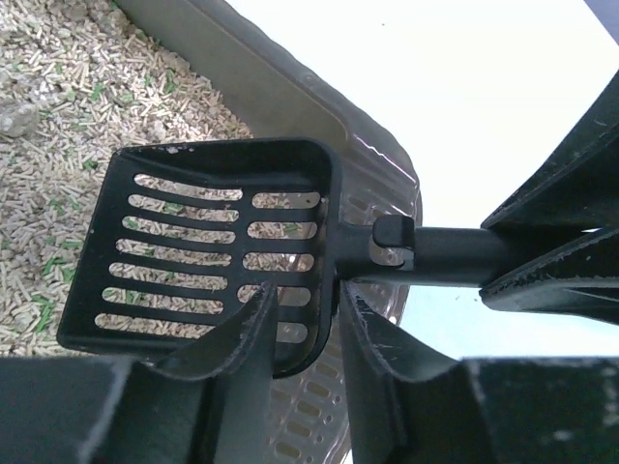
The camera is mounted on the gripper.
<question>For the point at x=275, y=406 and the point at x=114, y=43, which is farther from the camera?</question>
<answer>point at x=114, y=43</answer>
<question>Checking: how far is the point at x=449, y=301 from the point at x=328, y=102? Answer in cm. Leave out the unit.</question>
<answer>20.1</answer>
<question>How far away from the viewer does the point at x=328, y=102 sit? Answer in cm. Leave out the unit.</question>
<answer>20.3</answer>
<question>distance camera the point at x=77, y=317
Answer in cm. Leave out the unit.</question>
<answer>15.6</answer>
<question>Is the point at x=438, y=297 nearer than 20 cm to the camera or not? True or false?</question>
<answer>False.</answer>
